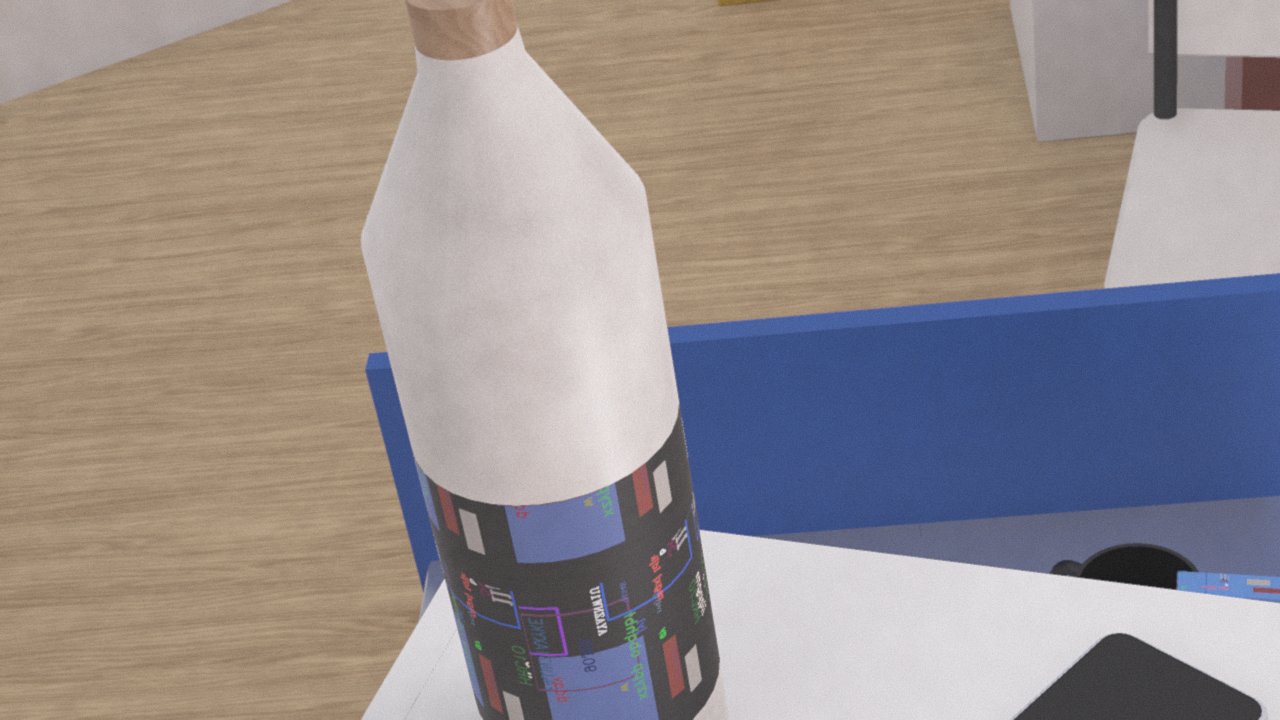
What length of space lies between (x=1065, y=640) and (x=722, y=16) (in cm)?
331.4

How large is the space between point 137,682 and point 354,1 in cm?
187.4

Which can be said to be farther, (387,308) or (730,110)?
(730,110)

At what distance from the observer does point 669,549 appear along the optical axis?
71.5 cm

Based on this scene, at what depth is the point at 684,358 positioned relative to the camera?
1525 millimetres

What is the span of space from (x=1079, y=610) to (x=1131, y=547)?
0.585 metres

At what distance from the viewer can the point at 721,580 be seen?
87.3cm

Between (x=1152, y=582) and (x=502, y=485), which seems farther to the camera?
(x=1152, y=582)

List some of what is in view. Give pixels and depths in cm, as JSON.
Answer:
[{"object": "bottle", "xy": [539, 388], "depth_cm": 65.5}]

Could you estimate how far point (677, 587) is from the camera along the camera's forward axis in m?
0.726

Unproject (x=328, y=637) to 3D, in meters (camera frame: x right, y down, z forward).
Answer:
(-0.399, 0.356, 2.825)

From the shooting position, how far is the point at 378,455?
312.1cm

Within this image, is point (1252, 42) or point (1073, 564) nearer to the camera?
point (1073, 564)

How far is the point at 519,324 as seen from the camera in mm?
641

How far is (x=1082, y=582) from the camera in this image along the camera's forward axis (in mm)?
844

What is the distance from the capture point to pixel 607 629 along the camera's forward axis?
2.342 feet

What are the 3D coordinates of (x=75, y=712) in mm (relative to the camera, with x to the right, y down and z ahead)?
(-711, 444, 2777)

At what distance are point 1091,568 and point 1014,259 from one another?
1941mm
